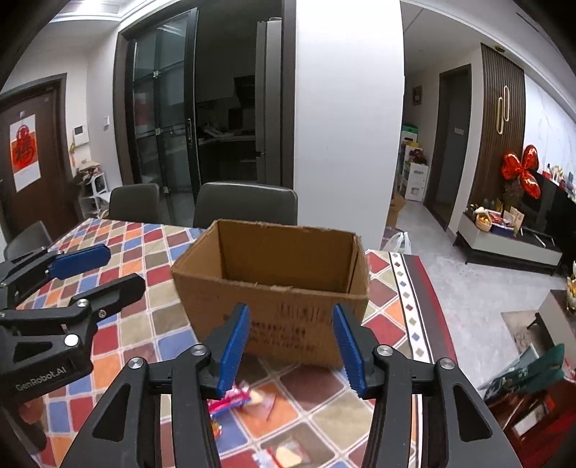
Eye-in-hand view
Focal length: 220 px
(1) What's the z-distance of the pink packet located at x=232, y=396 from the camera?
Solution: About 22.7 cm
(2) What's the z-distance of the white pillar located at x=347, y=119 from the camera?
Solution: About 102.5 cm
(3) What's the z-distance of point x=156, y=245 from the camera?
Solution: About 56.7 cm
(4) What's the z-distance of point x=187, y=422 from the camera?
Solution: About 4.2 cm
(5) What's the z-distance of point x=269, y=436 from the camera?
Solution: About 20.1 cm
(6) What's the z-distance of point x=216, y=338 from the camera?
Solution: About 8.5 cm
